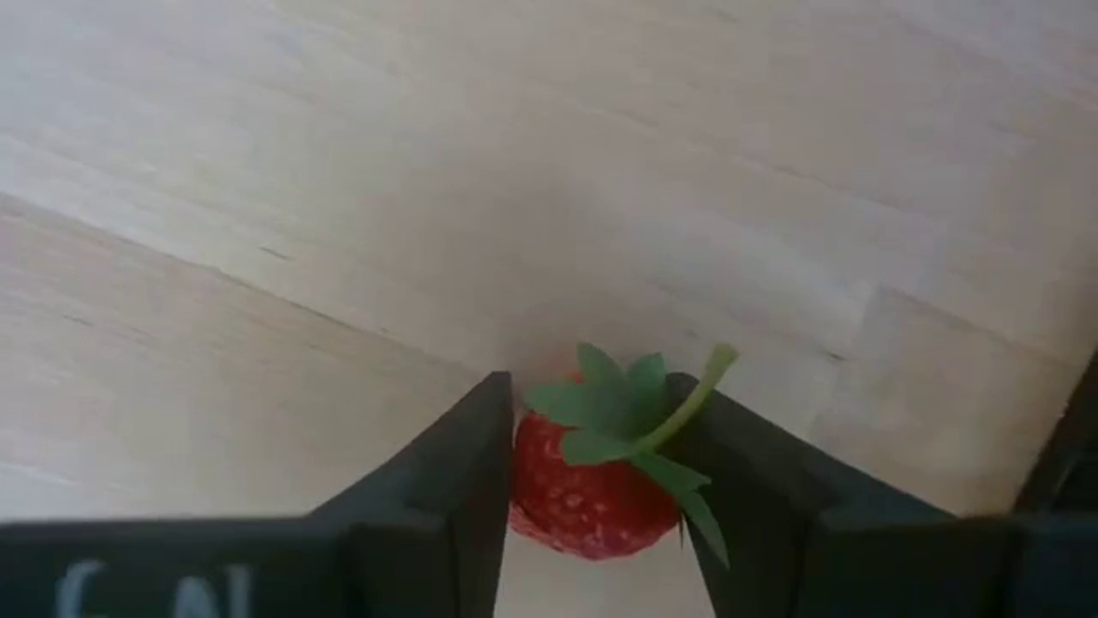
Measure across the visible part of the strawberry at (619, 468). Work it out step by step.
Real size: about 3.2 cm
Edges: (616, 556), (624, 373)
Size in the image = sqrt((624 - 616)^2 + (556 - 373)^2) = 183 px
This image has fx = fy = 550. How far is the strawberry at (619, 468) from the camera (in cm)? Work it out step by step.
Depth = focal length * real size / size in the image = 550 * 3.2 / 183 = 9.6 cm
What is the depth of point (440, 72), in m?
0.108
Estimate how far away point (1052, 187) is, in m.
0.129
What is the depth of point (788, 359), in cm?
12.7
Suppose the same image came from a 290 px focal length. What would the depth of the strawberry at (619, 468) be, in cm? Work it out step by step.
Depth = focal length * real size / size in the image = 290 * 3.2 / 183 = 5.1 cm
